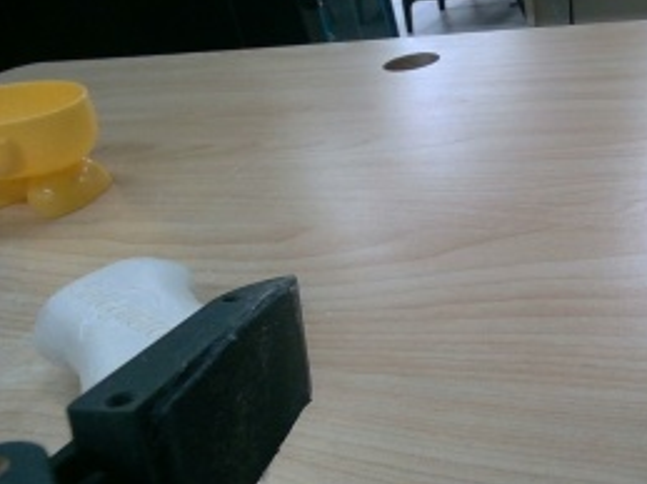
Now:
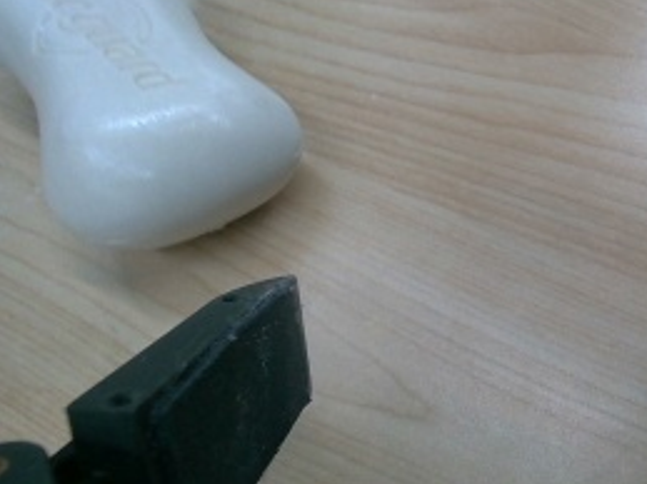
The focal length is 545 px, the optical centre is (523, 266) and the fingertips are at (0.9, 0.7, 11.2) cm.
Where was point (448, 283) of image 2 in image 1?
[391, 426]
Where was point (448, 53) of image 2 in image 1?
[381, 270]
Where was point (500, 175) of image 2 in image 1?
[428, 340]
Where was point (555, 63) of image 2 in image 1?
[463, 254]
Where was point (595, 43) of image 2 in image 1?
[493, 233]
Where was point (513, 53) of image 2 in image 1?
[430, 257]
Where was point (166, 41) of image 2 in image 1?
[169, 307]
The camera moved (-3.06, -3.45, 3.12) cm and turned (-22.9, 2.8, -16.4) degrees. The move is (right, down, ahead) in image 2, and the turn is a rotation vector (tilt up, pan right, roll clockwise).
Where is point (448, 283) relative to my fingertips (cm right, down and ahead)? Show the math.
In image 1: (391, 426)
Lens distortion: small
Without the rotation = (391, 426) rotated by (22.9, -2.8, 16.4) degrees = (357, 160)
Shift in y = 160 - 283 = -123 px
Pixels from centre = 160 - 266 = -106 px
Depth = (focal length * move down - pixels from centre * move ahead) / shift = (545 * (-3.45) - (-106) * 3.12) / (-123) = (-1880.25 - (-330.72)) / (-123) = -1549.53 / (-123) = 12.6 cm
Right of the camera = (x - centre x) * depth / focal length = (448 - 523) * 12.6 / 545 = -1.7 cm
Down from the camera = (y - centre y) * depth / focal length = (283 - 266) * 12.6 / 545 = 0.4 cm
Offset = (right, down, depth) - fingertips = (-1.7, 0.4, 12.6) - (0.9, 0.7, 11.2) = (-2.6, -0.3, 1.4) cm
Between the fingers? maybe
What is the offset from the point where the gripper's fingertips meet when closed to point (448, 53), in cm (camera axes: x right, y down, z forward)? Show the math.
In image 1: (381, 270)
Lens distortion: small
Without the rotation = (381, 270) rotated by (22.9, -2.8, 16.4) degrees = (375, -9)
Shift in x = 375 - 448 = -73 px
Pixels from centre = 375 - 523 = -148 px
Depth = (focal length * move right - pixels from centre * move ahead) / shift = (545 * (-3.06) - (-148) * 3.12) / (-73) = (-1667.7 - (-461.76)) / (-73) = -1205.94 / (-73) = 16.5 cm
Right of the camera = (x - centre x) * depth / focal length = (448 - 523) * 16.5 / 545 = -2.3 cm
Down from the camera = (y - centre y) * depth / focal length = (53 - 266) * 16.5 / 545 = -6.4 cm
Offset = (right, down, depth) - fingertips = (-2.3, -6.4, 16.5) - (0.9, 0.7, 11.2) = (-3.2, -7.1, 5.3) cm
Between the fingers? no
